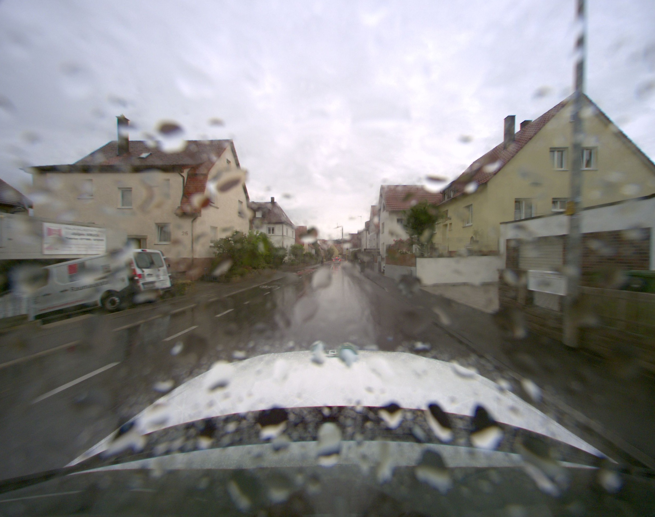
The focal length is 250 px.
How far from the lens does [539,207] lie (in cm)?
1361

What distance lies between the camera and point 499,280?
583 centimetres

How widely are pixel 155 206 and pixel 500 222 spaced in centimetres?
2058

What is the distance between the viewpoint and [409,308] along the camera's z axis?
7.37 meters

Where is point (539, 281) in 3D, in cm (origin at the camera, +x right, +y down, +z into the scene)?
(393, 46, 465)

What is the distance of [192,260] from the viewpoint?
15283 mm

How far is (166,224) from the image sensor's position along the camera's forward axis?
15.6 metres

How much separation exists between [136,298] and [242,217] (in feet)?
50.4

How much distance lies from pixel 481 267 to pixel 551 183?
6.92 meters

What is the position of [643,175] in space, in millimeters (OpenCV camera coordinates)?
(16988, -4398, 13368)

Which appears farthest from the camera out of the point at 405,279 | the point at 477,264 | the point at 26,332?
the point at 405,279

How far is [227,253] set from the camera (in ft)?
54.6

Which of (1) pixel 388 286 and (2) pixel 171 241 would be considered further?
(2) pixel 171 241

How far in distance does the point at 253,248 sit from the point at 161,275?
7964mm

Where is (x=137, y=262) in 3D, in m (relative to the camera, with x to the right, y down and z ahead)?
(-6.50, 0.18, 8.17)

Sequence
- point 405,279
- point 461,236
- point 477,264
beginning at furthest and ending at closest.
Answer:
1. point 461,236
2. point 405,279
3. point 477,264

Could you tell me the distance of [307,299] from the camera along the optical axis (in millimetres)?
9425

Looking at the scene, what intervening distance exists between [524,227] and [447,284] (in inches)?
155

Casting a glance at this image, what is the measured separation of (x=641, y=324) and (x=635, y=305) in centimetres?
22

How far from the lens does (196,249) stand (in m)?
15.4

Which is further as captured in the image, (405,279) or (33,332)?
(405,279)

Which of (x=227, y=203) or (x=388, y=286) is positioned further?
(x=227, y=203)

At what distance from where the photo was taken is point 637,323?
3.06 m
